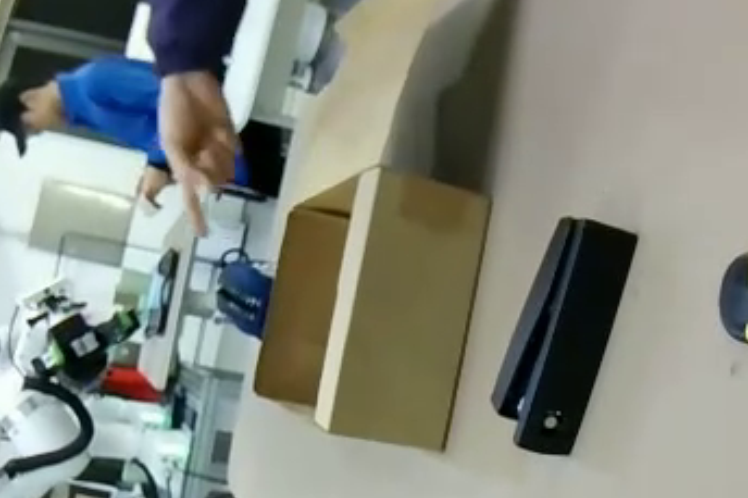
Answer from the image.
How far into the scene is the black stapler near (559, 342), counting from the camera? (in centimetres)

The black stapler near (559, 342) sits about 38.9 cm away.

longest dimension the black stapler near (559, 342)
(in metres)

Probably 0.121 m.

